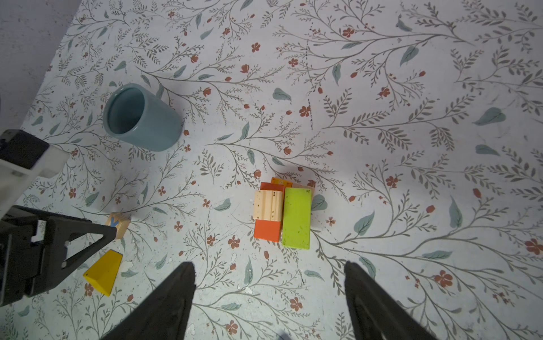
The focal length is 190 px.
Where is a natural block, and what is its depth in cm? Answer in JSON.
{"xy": [116, 218], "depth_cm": 29.9}
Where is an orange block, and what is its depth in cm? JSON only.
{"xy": [266, 228], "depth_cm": 21.3}
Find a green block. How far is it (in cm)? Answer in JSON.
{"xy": [297, 210], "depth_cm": 20.9}
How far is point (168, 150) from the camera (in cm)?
32.0
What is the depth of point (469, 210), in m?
0.210
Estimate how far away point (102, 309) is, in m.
0.289
